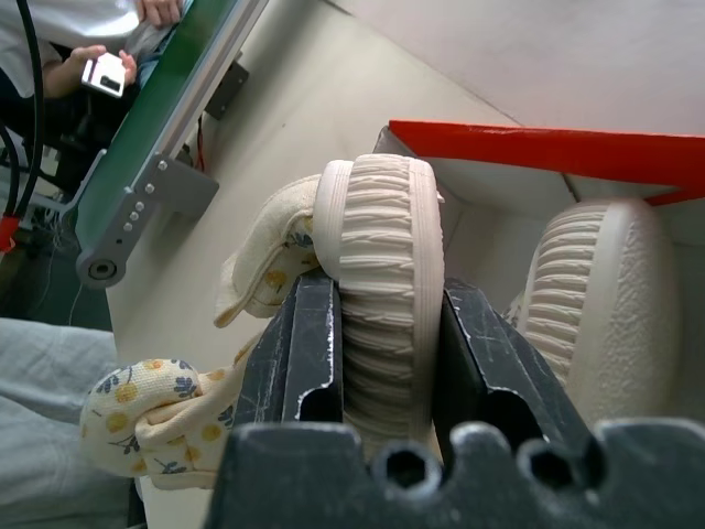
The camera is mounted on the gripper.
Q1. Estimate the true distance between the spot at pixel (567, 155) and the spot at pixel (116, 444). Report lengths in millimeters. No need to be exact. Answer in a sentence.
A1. Taking depth into account, the spot at pixel (567, 155) and the spot at pixel (116, 444) are 155 millimetres apart.

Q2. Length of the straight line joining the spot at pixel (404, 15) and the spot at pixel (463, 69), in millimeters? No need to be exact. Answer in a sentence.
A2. The straight-line distance between the spot at pixel (404, 15) and the spot at pixel (463, 69) is 85 millimetres.

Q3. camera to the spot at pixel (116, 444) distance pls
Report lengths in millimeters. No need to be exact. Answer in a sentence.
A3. From where the picture was taken, the spot at pixel (116, 444) is about 124 millimetres away.

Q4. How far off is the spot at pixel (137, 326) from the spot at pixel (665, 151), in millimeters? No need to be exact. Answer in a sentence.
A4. distance from the spot at pixel (665, 151) to the spot at pixel (137, 326) is roughly 419 millimetres

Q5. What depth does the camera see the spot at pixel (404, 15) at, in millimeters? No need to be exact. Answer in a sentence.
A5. The range from the camera to the spot at pixel (404, 15) is 303 millimetres.

